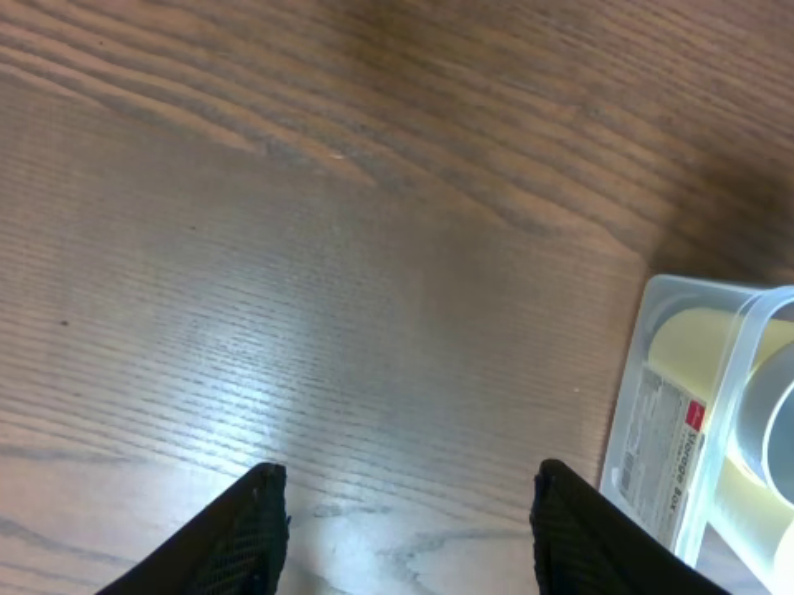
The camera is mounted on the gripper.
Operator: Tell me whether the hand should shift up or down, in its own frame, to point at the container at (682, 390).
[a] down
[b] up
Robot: a
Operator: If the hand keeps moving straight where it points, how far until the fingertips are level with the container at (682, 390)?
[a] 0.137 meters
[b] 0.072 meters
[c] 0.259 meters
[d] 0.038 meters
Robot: a
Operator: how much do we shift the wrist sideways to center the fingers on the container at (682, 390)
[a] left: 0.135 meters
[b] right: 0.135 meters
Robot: b
